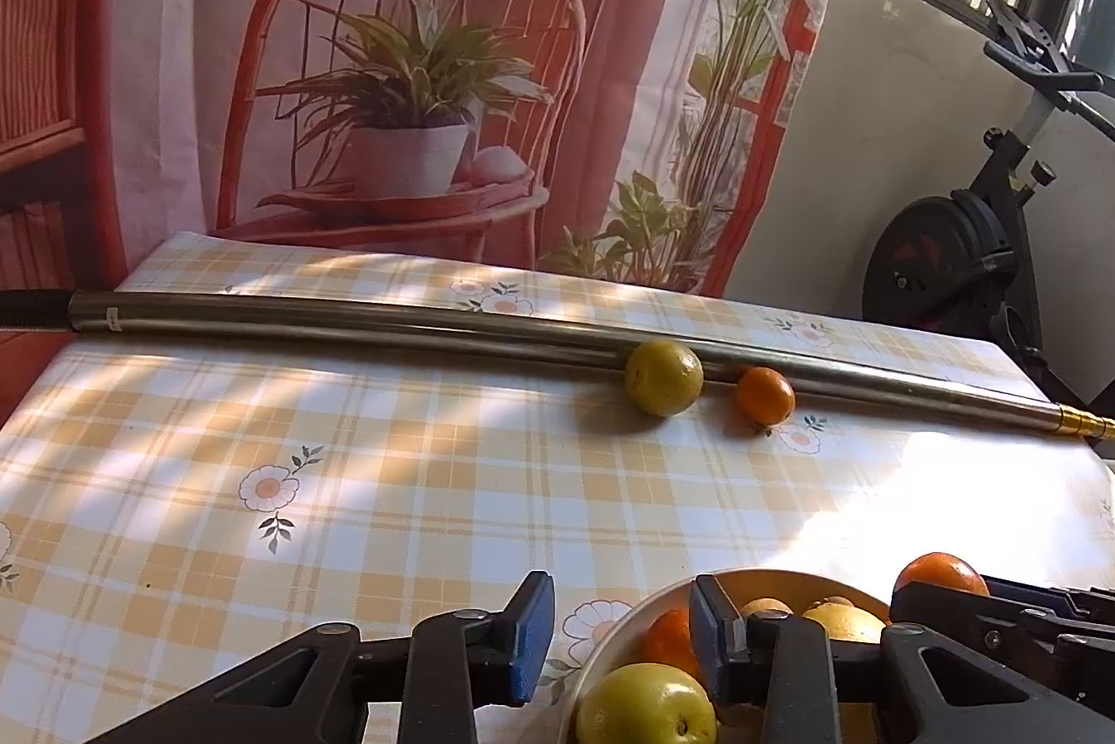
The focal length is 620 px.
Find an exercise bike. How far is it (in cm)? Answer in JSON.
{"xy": [1011, 237], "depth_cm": 103.7}
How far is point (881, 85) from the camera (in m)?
1.259
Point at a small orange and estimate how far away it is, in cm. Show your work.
Pixel: (764, 396)
Edges: (740, 378), (788, 416)
Span in pixels = √((788 - 740)² + (416 - 378)²) = 61 px
True span ≈ 4.0 cm
Distance = focal length · true span / span in pixels = 620 · 4.0 / 61 = 40.7 cm
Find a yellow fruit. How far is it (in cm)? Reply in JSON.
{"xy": [647, 713], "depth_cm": 18.5}
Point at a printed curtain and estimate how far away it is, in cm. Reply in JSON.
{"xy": [432, 64], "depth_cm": 53.9}
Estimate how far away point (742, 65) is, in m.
0.826
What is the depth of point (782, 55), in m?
0.867
